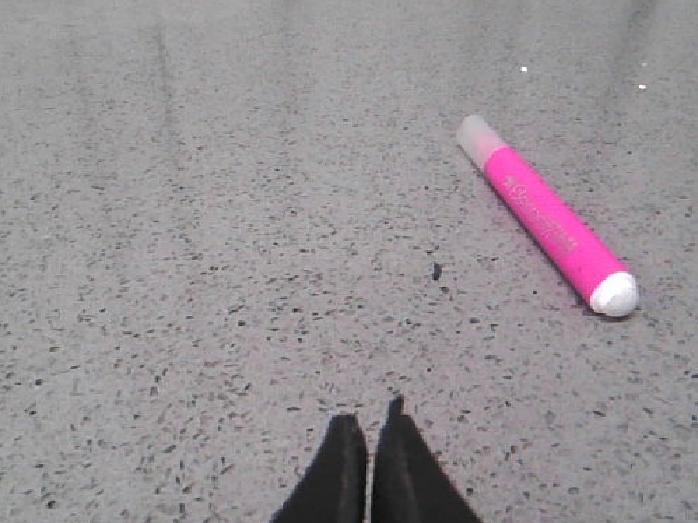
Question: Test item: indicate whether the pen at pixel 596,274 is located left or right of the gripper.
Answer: Right for the pen at pixel 596,274.

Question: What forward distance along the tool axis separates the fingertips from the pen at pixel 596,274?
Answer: 104 mm.

